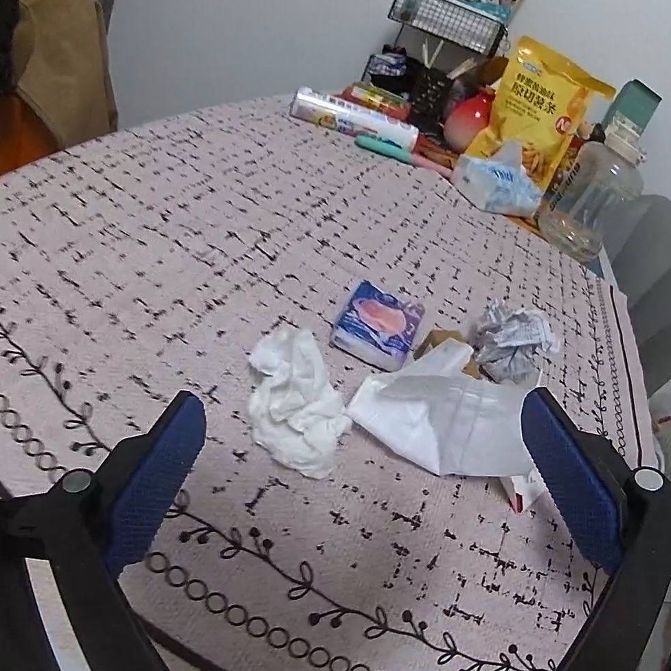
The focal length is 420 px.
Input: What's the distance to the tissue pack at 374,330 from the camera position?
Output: Looking through the camera, the tissue pack at 374,330 is about 29.4 cm away.
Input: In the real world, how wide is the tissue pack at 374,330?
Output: To fit around the tissue pack at 374,330, the fingers should spread 5.4 cm.
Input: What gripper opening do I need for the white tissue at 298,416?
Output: The breadth of the white tissue at 298,416 is about 4.9 cm.
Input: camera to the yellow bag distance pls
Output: The scene depth at the yellow bag is 68.3 cm.
